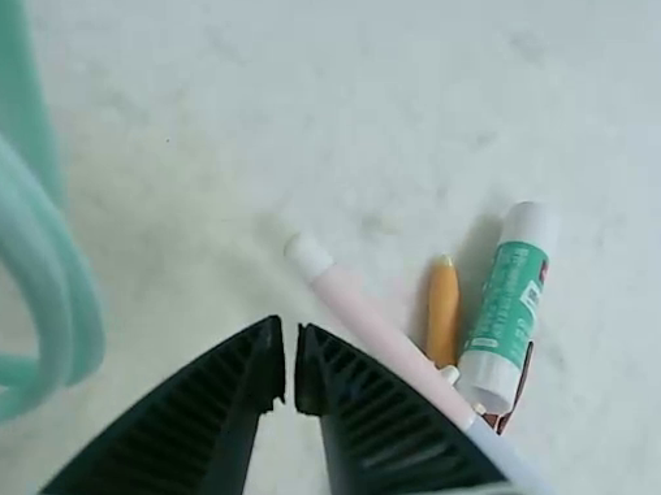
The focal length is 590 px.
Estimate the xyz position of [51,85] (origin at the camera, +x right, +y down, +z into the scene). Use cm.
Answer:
(-10.5, -6.1, 22.1)

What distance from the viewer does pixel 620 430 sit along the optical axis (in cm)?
24.2

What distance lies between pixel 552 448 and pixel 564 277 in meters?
0.073

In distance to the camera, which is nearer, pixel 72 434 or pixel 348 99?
pixel 72 434

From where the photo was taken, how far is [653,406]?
25.1cm

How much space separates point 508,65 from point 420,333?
0.477 ft

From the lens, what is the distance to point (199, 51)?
24.5 centimetres

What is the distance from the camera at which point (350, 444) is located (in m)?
0.093

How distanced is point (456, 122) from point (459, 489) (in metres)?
0.212

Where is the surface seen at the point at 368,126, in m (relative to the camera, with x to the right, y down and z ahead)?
(0.017, -0.053, 0.255)

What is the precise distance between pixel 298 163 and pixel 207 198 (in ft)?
0.133

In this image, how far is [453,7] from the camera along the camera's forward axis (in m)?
0.292

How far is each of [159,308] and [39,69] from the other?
103 millimetres

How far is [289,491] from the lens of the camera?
199mm

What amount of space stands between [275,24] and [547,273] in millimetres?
162

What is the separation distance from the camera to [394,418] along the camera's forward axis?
9.9 centimetres

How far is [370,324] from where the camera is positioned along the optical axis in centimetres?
22.3

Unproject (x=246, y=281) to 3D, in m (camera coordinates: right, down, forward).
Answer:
(-0.031, 0.013, 0.217)

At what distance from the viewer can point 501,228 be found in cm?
25.8

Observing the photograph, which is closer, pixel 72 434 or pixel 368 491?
pixel 368 491

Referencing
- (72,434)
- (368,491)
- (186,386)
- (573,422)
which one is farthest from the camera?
(573,422)

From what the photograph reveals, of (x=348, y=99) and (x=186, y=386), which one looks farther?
(x=348, y=99)

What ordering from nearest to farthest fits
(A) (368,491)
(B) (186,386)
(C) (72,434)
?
(A) (368,491), (B) (186,386), (C) (72,434)
